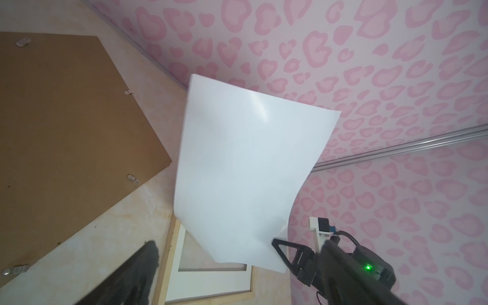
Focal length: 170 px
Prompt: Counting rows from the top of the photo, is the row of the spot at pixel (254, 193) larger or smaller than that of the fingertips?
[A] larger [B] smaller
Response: B

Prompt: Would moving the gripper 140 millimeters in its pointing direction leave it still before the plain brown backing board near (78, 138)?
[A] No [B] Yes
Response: B

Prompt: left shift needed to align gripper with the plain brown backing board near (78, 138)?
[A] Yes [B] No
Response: A

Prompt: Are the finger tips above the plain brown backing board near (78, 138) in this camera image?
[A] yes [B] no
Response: B

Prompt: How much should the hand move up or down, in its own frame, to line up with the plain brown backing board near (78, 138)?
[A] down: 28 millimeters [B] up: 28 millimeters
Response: A

